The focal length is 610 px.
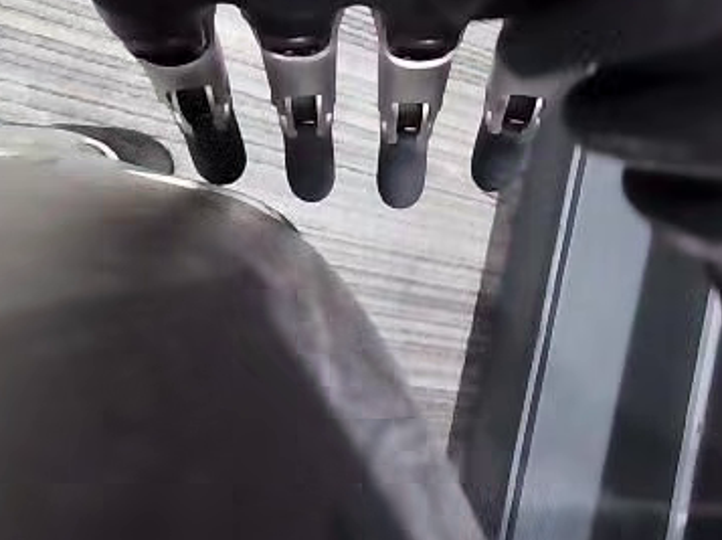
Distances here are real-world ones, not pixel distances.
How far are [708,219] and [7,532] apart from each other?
0.285 ft

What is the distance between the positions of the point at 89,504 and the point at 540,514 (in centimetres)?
58.3

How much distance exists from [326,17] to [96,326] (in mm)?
65

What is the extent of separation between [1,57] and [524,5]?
0.58m

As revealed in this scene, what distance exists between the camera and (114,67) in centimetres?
57.1

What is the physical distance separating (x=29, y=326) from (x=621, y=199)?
603 mm

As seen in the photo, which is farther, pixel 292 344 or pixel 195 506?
pixel 292 344

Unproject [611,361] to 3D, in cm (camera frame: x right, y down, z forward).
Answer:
(25.6, 9.3, 61.3)

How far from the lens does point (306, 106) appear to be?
0.14 meters

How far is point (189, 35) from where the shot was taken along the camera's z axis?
0.11 meters

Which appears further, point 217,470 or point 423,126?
point 423,126

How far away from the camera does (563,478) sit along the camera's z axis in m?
0.59

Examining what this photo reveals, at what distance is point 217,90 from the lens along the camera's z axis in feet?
0.42

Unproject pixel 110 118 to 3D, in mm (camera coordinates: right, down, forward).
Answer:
(-221, -131, 571)

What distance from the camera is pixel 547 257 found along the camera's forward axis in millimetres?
600

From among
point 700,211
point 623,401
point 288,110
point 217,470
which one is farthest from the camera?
point 623,401

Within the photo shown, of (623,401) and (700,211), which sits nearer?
(700,211)

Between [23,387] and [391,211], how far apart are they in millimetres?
587

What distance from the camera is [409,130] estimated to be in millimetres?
144

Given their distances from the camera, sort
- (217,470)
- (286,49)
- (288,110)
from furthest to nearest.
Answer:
(288,110) > (286,49) > (217,470)

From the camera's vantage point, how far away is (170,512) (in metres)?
0.08

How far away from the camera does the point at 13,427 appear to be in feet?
0.28

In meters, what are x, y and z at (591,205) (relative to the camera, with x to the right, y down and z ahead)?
(0.223, -0.061, 0.598)
